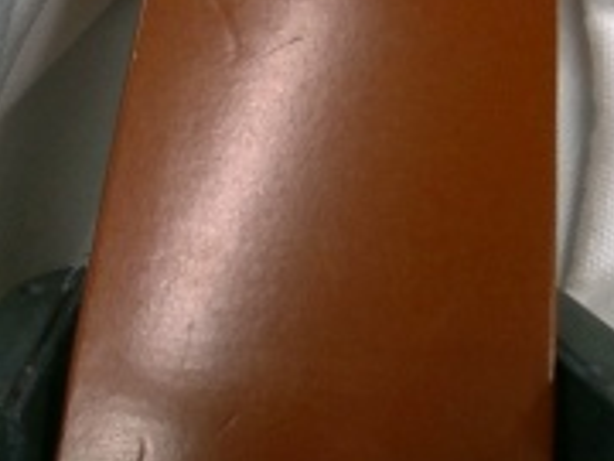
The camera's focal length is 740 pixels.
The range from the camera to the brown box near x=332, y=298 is 0.078 metres.
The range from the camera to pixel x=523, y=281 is 0.081 metres.
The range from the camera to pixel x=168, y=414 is 0.072 metres.
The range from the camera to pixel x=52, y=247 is 0.126 metres.
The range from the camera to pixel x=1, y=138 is 0.133 metres.
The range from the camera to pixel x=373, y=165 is 0.083 metres.
